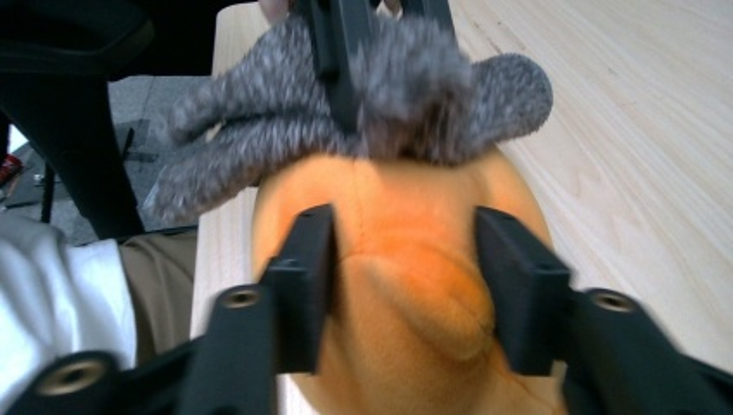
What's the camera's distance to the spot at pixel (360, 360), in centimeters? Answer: 8.2 centimeters.
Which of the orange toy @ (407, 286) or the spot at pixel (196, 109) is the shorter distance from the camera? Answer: The orange toy @ (407, 286).
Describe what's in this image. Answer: A black gripper is around an orange plush toy on a light wood table, with a fuzzy grey plush behind it in another black gripper and part of a person's clothing at the left.
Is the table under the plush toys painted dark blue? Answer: No, the table has a light wood-grain surface.
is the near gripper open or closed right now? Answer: Open, jaws apart around a plush
